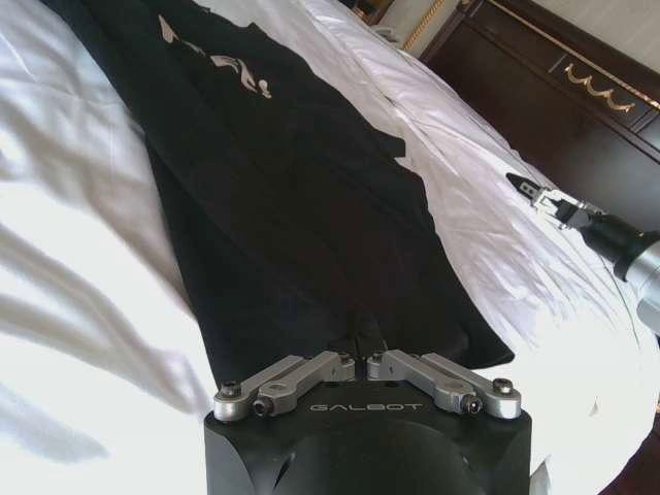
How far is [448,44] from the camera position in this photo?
2.240 meters

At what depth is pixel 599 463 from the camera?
0.770 meters

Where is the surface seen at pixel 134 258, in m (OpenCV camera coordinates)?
(-0.112, 0.003, 0.230)

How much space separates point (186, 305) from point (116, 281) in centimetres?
4.0

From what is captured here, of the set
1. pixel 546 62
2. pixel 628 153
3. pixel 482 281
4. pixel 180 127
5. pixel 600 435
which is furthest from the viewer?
pixel 546 62

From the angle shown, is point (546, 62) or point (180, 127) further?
point (546, 62)

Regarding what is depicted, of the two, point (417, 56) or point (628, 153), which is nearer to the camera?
point (628, 153)

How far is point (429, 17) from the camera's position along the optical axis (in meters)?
2.395

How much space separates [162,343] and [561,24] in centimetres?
220.1

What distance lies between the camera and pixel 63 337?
18.3 centimetres

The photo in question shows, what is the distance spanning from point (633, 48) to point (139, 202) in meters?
2.077

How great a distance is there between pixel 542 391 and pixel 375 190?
386 mm

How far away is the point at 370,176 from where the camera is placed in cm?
50.8

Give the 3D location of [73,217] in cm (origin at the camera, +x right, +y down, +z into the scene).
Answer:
(-14.1, -2.0, 22.1)

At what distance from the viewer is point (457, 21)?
7.210 ft

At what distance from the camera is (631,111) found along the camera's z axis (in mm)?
1570

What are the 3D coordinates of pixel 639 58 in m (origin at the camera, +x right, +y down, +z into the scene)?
(1.229, -0.781, 1.612)

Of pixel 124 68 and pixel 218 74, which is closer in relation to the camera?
pixel 124 68

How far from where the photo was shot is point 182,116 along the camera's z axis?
1.041ft

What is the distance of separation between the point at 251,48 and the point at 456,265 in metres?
0.454

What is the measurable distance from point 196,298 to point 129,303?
0.123ft

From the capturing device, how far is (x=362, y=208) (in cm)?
47.1

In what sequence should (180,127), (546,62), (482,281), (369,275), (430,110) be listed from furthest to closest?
1. (546,62)
2. (430,110)
3. (482,281)
4. (369,275)
5. (180,127)
